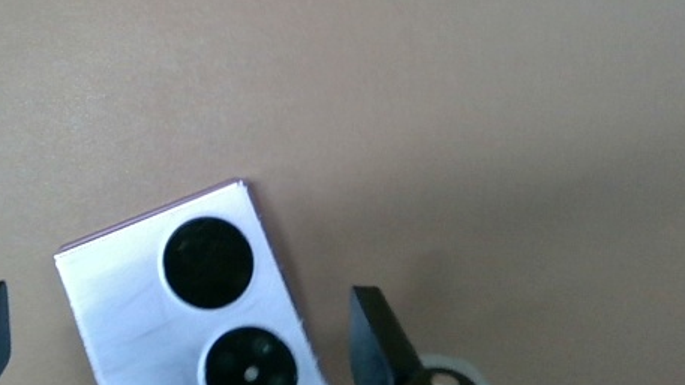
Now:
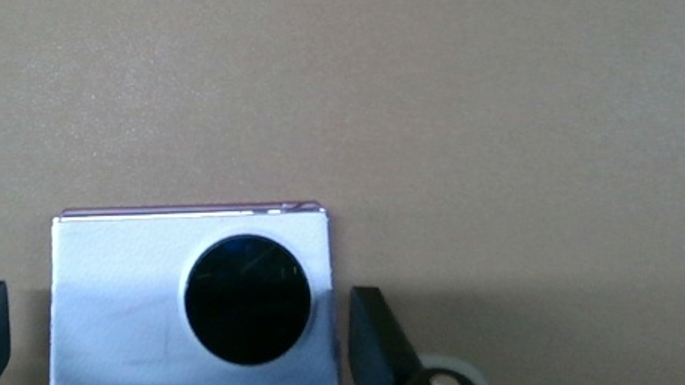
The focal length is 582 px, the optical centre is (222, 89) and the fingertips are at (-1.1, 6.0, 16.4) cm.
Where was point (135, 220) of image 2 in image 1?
[112, 236]
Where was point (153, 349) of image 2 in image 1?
[155, 319]
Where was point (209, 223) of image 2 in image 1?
[166, 219]
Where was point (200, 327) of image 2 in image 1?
[182, 290]
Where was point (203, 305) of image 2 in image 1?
[180, 275]
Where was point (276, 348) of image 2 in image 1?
[239, 288]
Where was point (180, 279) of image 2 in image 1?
[157, 264]
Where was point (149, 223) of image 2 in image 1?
[123, 235]
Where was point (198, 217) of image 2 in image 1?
[157, 218]
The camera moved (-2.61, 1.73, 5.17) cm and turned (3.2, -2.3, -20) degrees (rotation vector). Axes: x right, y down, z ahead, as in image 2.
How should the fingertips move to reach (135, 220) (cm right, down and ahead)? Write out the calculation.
In image 1: (112, 236)
Lens distortion: small
With the camera's turn undone = (112, 236) rotated by (-3.2, 2.3, 20) degrees = (85, 226)
Parallax in x = 85 - 135 = -50 px
Pixels from centre = 85 - 222 = -137 px
Depth = (focal length × move right - pixels from centre × move ahead) / parallax = (582 × (-2.61) - (-137) × 5.17) / (-50) = (-1519.02 - (-708.29)) / (-50) = -810.73 / (-50) = 16.2 cm
Right of the camera = (x - centre x) × depth / focal length = (135 - 222) × 16.2 / 582 = -2.4 cm
Down from the camera = (y - centre y) × depth / focal length = (220 - 89) × 16.2 / 582 = 3.6 cm
Offset = (right, down, depth) - fingertips = (-2.4, 3.6, 16.2) - (-1.1, 6.0, 16.4) = (-1.3, -2.4, -0.2) cm
Between the fingers? no
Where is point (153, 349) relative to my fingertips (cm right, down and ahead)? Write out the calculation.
In image 1: (155, 319)
Lens distortion: small
With the camera's turn undone = (155, 319) rotated by (-3.2, 2.3, 20) degrees = (96, 321)
Parallax in x = 96 - 153 = -57 px
Pixels from centre = 96 - 222 = -126 px
Depth = (focal length × move right - pixels from centre × move ahead) / parallax = (582 × (-2.61) - (-126) × 5.17) / (-57) = (-1519.02 - (-651.42)) / (-57) = -867.6 / (-57) = 15.2 cm
Right of the camera = (x - centre x) × depth / focal length = (153 - 222) × 15.2 / 582 = -1.8 cm
Down from the camera = (y - centre y) × depth / focal length = (349 - 89) × 15.2 / 582 = 6.8 cm
Offset = (right, down, depth) - fingertips = (-1.8, 6.8, 15.2) - (-1.1, 6.0, 16.4) = (-0.7, 0.8, -1.2) cm
Between the fingers? yes
